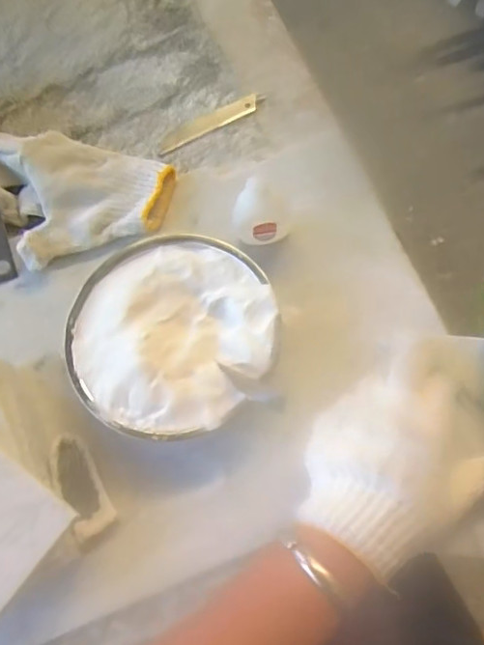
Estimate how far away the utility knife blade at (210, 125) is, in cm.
50.6
